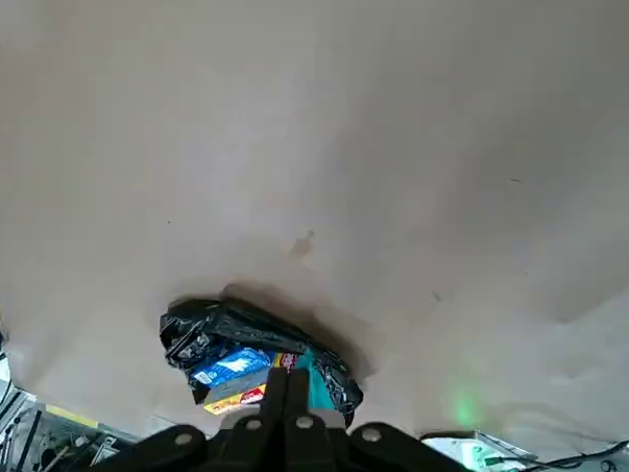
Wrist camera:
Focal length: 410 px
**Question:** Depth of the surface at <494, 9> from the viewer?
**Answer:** The surface at <494, 9> sits about 342 mm away.

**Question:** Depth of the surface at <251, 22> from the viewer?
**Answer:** The surface at <251, 22> sits about 386 mm away.

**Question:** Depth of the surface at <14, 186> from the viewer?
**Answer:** The surface at <14, 186> sits about 599 mm away.

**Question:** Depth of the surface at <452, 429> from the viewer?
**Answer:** The surface at <452, 429> sits about 824 mm away.

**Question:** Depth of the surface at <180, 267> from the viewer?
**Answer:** The surface at <180, 267> sits about 649 mm away.

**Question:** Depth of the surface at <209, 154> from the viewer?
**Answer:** The surface at <209, 154> sits about 495 mm away.

